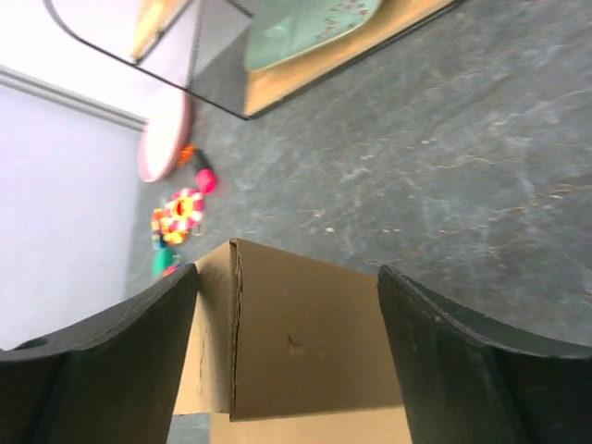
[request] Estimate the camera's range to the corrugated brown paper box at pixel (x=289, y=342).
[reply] 137 mm
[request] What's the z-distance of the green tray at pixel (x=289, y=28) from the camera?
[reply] 417 mm
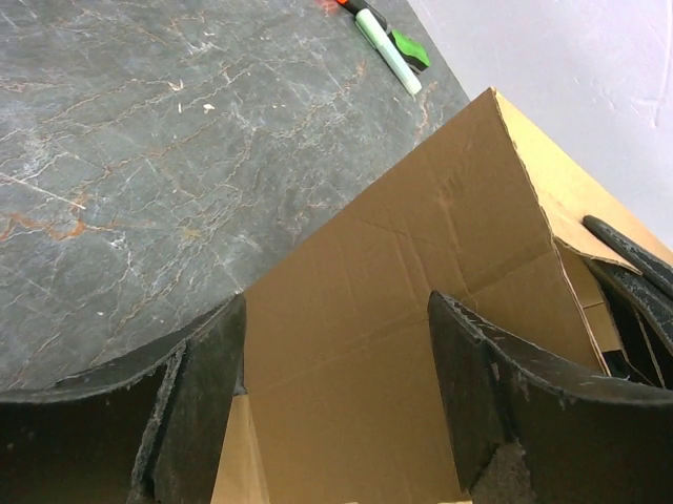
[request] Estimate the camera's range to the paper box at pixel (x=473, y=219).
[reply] 138 mm
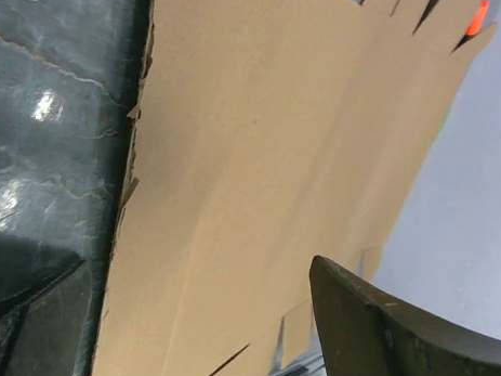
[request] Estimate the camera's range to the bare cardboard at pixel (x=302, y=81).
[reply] 218 mm
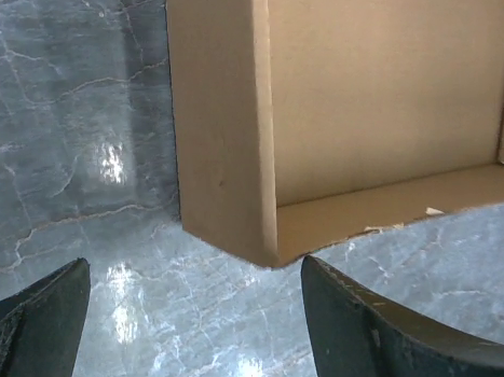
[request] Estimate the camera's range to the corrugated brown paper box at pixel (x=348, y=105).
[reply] 216 mm
